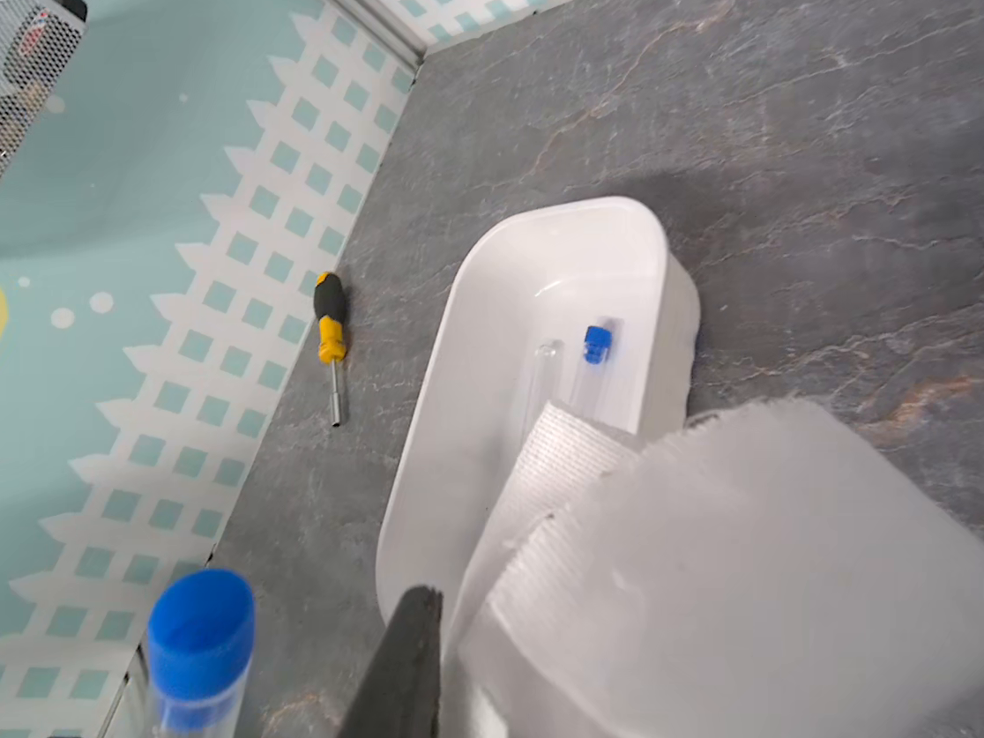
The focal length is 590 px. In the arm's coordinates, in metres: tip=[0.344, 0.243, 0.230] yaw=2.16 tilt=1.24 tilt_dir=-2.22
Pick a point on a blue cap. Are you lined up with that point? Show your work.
Blue cap: at (202, 622)
Going straight down, the gripper lands at: (886, 715)
Offset right in the picture ≈ -0.030 m
Offset up in the picture ≈ 0.000 m
Picture right, in the arm's axes = (cos(yaw), sin(yaw)) = (cos(2.16), sin(2.16)) = (-0.556, 0.831)
Picture up, in the arm's axes = (-sin(yaw), cos(yaw)) = (-0.831, -0.556)
Move = offset right · picture right + offset up · picture up = -0.030 · (-0.556, 0.831) + 0.000 · (-0.831, -0.556) = (0.017, -0.025) m
Target = tip + move = (0.344, 0.243) + (0.017, -0.025) = (0.361, 0.218) m
Distance to move = √(0.017² + (-0.025)²) = 0.030 m
Lined up (within 0.02 m)? 0.030 ≥ 0.02, so no
